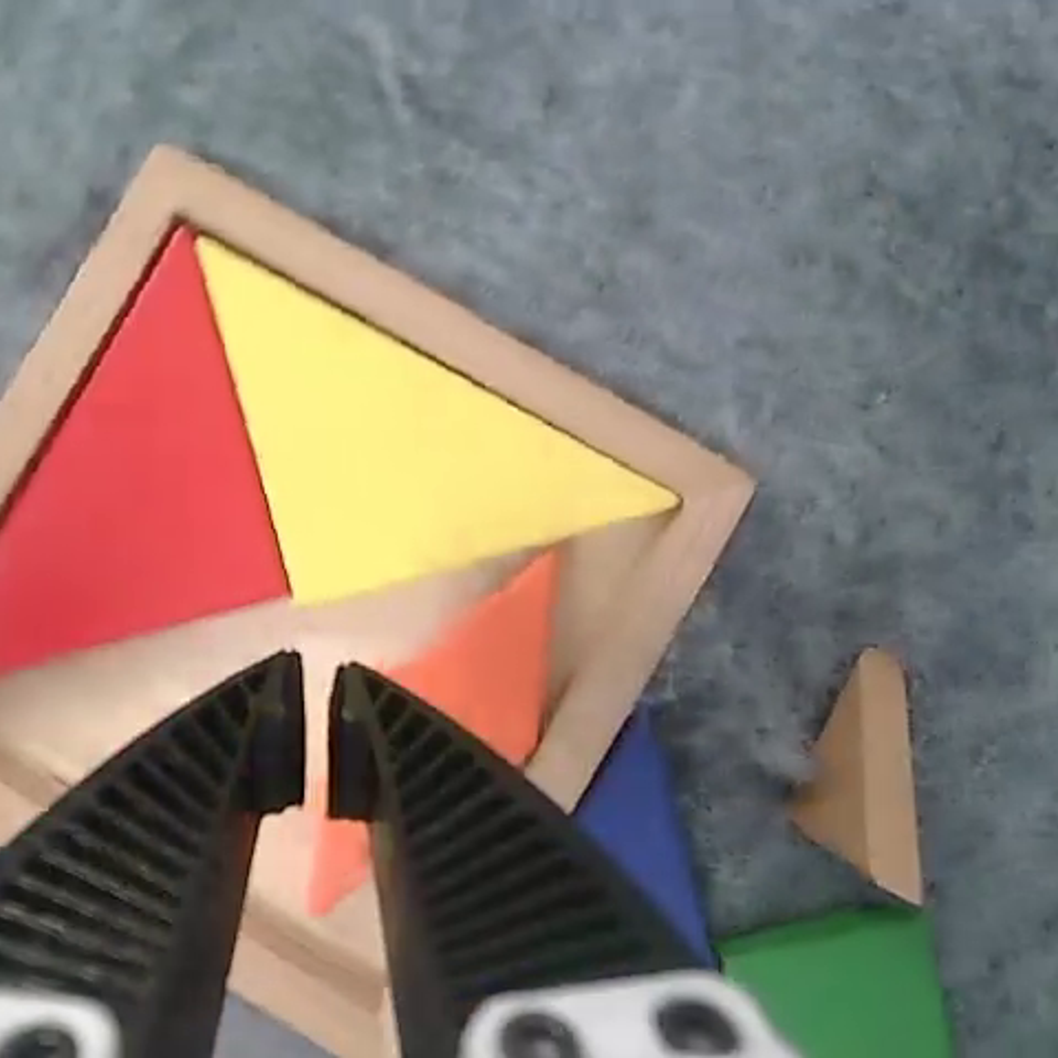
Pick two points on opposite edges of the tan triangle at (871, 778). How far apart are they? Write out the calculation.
True span ≈ 1.7 cm
Edge pixels: (807, 784), (913, 775)
Span in pixels = √((913 - 807)² + (784 - 775)²) = 106 px
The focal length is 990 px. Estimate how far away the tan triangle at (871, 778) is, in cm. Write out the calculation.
Distance = focal length · true span / span in pixels = 990 · 1.7 / 106 = 15.9 cm
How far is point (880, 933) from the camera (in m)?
0.17
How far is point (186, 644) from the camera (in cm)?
17.8
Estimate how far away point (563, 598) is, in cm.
17.3
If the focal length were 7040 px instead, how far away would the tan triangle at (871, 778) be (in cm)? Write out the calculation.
Distance = focal length · true span / span in pixels = 7040 · 1.7 / 106 = 112.9 cm
